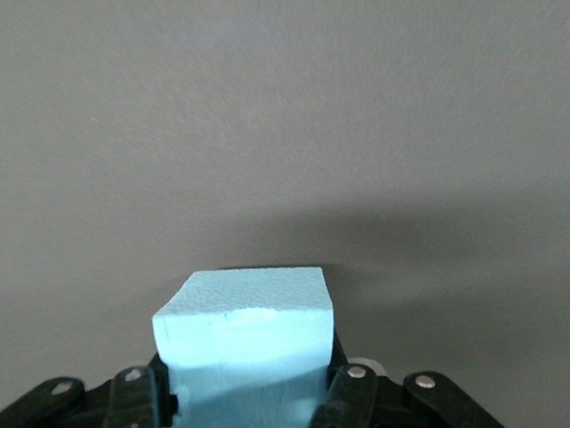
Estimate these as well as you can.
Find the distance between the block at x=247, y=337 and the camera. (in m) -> 0.121 meters from the camera.
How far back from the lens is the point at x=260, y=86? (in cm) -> It's roughly 17.7 centimeters from the lens.
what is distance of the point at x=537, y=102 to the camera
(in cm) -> Its depth is about 17.2 centimeters.
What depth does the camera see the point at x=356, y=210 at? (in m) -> Depth: 0.184 meters.
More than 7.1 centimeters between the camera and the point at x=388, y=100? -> yes
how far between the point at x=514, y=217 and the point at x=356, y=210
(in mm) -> Close to 76 millimeters.
